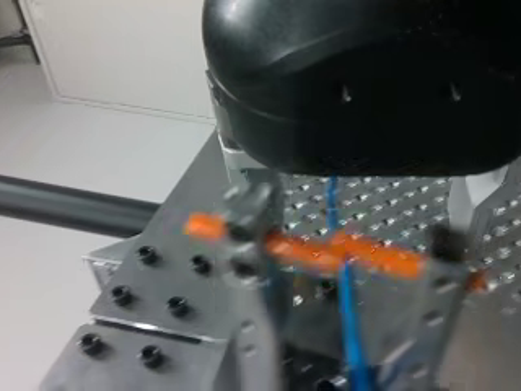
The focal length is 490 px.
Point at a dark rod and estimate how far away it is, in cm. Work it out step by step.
Position in the image: (20, 199)
Endpoints: (63, 225), (70, 189)
Apparent size = sqrt((70 - 63)^2 + (225 - 189)^2) = 37 px
True size ≈ 2.7 cm
Distance from the camera = focal length * true size / apparent size = 490 * 2.7 / 37 = 35.8 cm
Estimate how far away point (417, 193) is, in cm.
34.3
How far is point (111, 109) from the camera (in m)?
1.685
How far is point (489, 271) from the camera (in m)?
0.290
